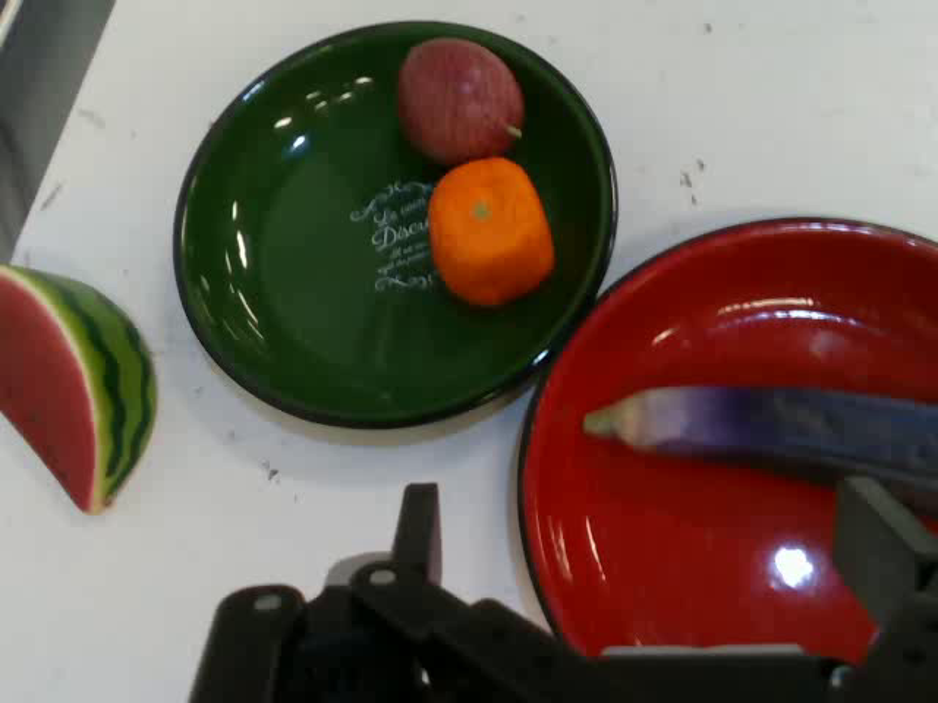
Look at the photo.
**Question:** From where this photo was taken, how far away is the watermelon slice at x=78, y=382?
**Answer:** 420 mm

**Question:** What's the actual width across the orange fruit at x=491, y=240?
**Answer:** 55 mm

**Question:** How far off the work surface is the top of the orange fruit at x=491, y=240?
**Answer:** 50 mm

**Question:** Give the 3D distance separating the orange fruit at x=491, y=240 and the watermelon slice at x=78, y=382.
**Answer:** 205 mm

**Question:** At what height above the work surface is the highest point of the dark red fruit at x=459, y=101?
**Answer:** 58 mm

